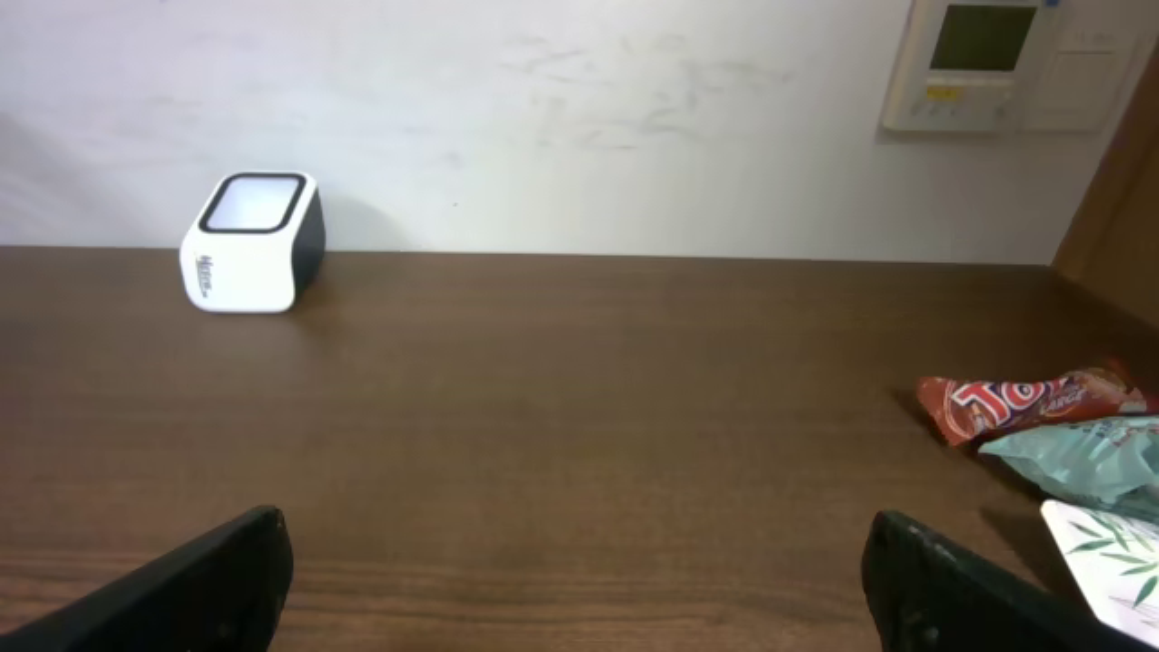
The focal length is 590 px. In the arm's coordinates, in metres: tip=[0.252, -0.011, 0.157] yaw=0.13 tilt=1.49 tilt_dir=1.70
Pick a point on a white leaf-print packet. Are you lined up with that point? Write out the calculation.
White leaf-print packet: pixel (1107, 555)
Spot straight below the gripper: below the picture
Offset right in the picture ≈ 0.255 m
Offset up in the picture ≈ 0.123 m
Picture right, in the arm's axes = (cos(yaw), sin(yaw)) = (cos(0.13), sin(0.13)) = (0.992, 0.130)
Picture up, in the arm's axes = (-sin(yaw), cos(yaw)) = (-0.130, 0.992)
Move = offset right × picture right + offset up × picture up = 0.255 × (0.992, 0.130) + 0.123 × (-0.130, 0.992) = (0.237, 0.155) m
Target = tip + move = (0.252, -0.011) + (0.237, 0.155) = (0.489, 0.144) m
Length of the move = √(0.237² + 0.155²) = 0.283 m
Lined up (within 0.02 m)? 0.283 ≥ 0.02, so no
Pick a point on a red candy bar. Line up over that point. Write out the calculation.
Red candy bar: pixel (1029, 402)
Spot straight below the gripper: below the picture
Offset right in the picture ≈ 0.294 m
Offset up in the picture ≈ 0.237 m
Picture right, in the arm's axes = (cos(yaw), sin(yaw)) = (cos(0.13), sin(0.13)) = (0.992, 0.130)
Picture up, in the arm's axes = (-sin(yaw), cos(yaw)) = (-0.130, 0.992)
Move = offset right × picture right + offset up × picture up = 0.294 × (0.992, 0.130) + 0.237 × (-0.130, 0.992) = (0.261, 0.273) m
Target = tip + move = (0.252, -0.011) + (0.261, 0.273) = (0.513, 0.262) m
Length of the move = √(0.261² + 0.273²) = 0.378 m
Lined up already (within 0.02 m)? 0.378 ≥ 0.02, so no
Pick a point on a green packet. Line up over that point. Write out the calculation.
Green packet: pixel (1087, 450)
Spot straight below the gripper: below the picture
Offset right in the picture ≈ 0.268 m
Offset up in the picture ≈ 0.167 m
Picture right, in the arm's axes = (cos(yaw), sin(yaw)) = (cos(0.13), sin(0.13)) = (0.992, 0.130)
Picture up, in the arm's axes = (-sin(yaw), cos(yaw)) = (-0.130, 0.992)
Move = offset right × picture right + offset up × picture up = 0.268 × (0.992, 0.130) + 0.167 × (-0.130, 0.992) = (0.244, 0.201) m
Target = tip + move = (0.252, -0.011) + (0.244, 0.201) = (0.496, 0.190) m
Length of the move = √(0.244² + 0.201²) = 0.316 m
Lined up already (within 0.02 m)? 0.316 ≥ 0.02, so no
